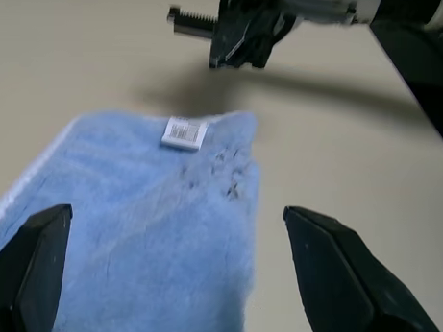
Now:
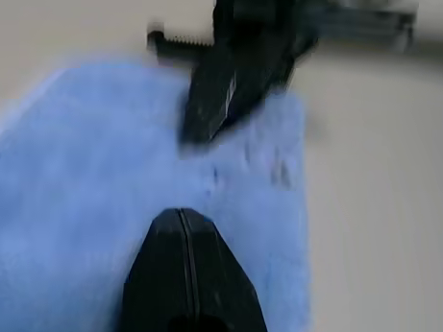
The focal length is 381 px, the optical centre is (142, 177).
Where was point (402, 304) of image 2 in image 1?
hidden
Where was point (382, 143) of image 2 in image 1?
[318, 193]
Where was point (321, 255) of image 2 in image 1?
[268, 270]
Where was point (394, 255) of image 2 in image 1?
hidden
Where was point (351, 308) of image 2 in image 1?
[287, 306]
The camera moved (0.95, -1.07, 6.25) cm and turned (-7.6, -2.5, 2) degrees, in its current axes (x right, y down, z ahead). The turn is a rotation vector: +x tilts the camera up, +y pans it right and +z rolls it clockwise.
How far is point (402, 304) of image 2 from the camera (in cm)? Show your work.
In image 1: hidden, so can't triangulate
Estimated depth ≈ 14.3 cm
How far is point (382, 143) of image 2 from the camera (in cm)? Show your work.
In image 1: (318, 193)
Lens distortion: small
Corrected for the turn = (318, 193) rotated by (7.6, 2.5, -2) degrees = (339, 136)
Shift in x = 339 − 382 = -43 px
Pixels from centre = 339 − 142 = 197 px
Depth = (focal length × move right − pixels from centre × move ahead) ÷ shift = (381 × 0.95 − 197 × 6.25) ÷ (-43) = (361.95 − 1231.25) ÷ (-43) = -869.3 ÷ (-43) = 20.2 cm
